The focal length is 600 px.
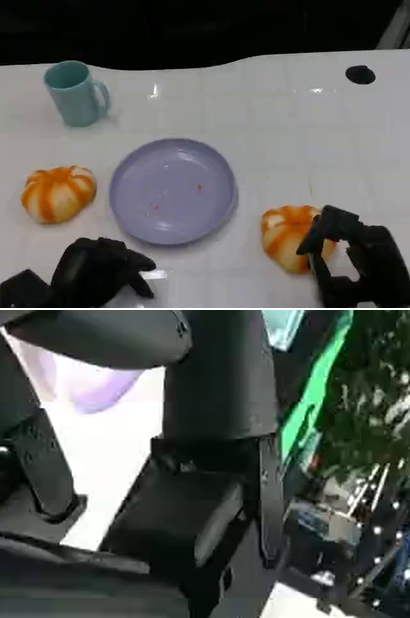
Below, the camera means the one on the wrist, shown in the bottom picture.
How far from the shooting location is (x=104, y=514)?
0.622 meters

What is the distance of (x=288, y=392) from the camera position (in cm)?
103.2

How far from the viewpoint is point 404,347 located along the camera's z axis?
3.700 m

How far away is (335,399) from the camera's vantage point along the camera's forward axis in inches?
157.82

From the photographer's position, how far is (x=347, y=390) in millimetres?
3949

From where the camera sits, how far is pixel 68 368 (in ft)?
1.150

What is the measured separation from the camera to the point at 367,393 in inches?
154.34

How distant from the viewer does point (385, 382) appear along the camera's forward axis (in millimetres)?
3851

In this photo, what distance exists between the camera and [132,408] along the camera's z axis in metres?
0.551
